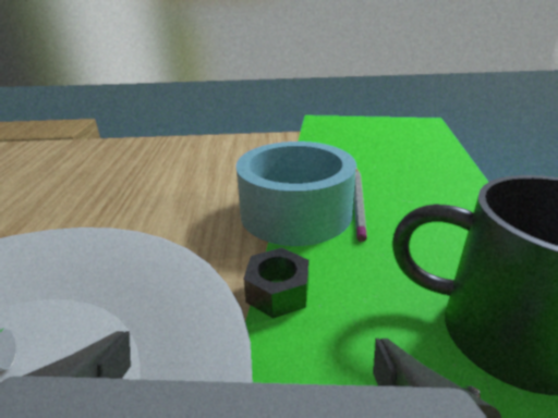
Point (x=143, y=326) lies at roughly 0.213 meters from the camera.
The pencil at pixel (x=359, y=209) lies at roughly 0.315 meters from the camera.
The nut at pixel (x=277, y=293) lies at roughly 0.214 meters from the camera.
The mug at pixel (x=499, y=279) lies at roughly 0.167 meters from the camera.
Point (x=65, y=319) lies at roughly 0.221 meters from the camera.
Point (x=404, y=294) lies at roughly 0.238 meters from the camera.
